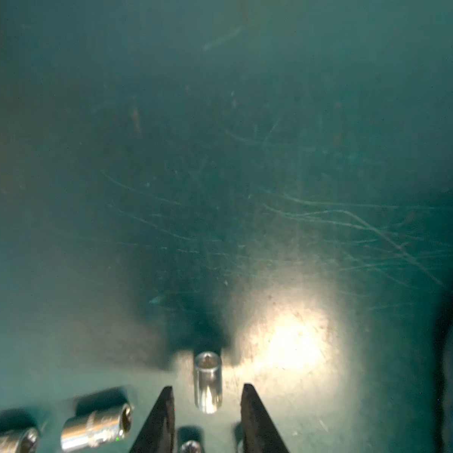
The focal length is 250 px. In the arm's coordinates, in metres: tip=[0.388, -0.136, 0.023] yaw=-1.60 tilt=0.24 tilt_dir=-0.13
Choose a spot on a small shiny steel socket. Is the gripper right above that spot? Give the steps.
Small shiny steel socket: pixel (207, 382)
Where the gripper would land: (209, 369)
Offset right in the image ≈ -0.001 m
Offset up in the image ≈ -0.005 m
Image right, in the arm's axes = (cos(yaw), sin(yaw)) = (cos(-1.60), sin(-1.60)) = (-0.029, -1.000)
Image up, in the arm's axes = (-sin(yaw), cos(yaw)) = (1.000, -0.029)
Move = offset right × image right + offset up × image up = -0.001 × (-0.029, -1.000) + (-0.005) × (1.000, -0.029) = (-0.005, 0.001) m
Goal = tip + move = (0.388, -0.136) + (-0.005, 0.001) = (0.383, -0.135) m
Distance to move = √((-0.005)² + 0.001²) = 0.005 m
Lined up (within 0.02 m)? 0.005 < 0.02, so yes
